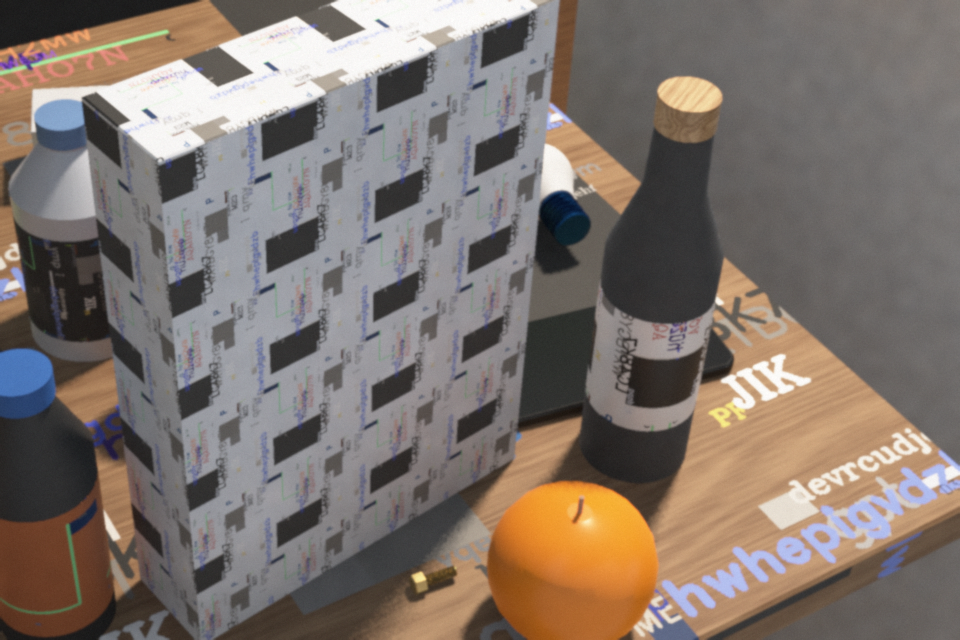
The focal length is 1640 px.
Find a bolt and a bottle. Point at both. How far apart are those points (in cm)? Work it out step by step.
Bolt: at (430, 579), depth ≈ 82.3 cm
Bottle: at (61, 238), depth ≈ 88.1 cm
Difference across the image ≈ 26.6 cm
Depth difference = 88.1 - 82.3 = 5.8 cm
Straight-line distance = sqrt(difference across the image^2 + depth difference^2) = sqrt(26.6^2 + 5.8^2) = 27.2 cm
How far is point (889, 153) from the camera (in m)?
1.192
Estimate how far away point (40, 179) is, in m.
0.873
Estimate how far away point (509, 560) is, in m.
0.767
